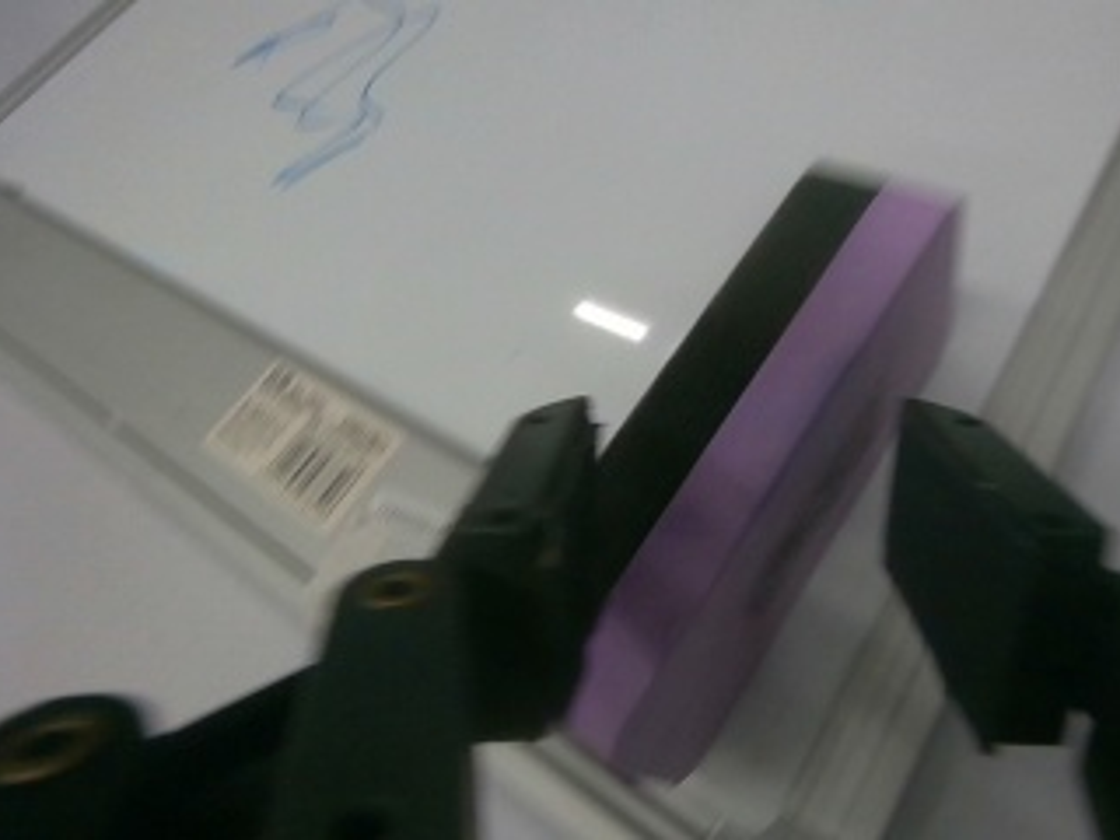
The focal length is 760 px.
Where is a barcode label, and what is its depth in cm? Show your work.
Pixel: (295, 435)
Opposite edges: (266, 492), (338, 393)
Apparent size = √((338 - 266)² + (492 - 393)²) = 122 px
Real size ≈ 3.2 cm
Distance = focal length · real size / apparent size = 760 · 3.2 / 122 = 19.9 cm
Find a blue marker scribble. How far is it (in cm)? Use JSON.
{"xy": [327, 96], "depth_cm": 28.2}
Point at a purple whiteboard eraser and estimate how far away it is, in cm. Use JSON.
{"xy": [754, 435], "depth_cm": 12.2}
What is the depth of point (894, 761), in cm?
13.9
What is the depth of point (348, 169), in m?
0.26
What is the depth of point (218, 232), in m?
0.26
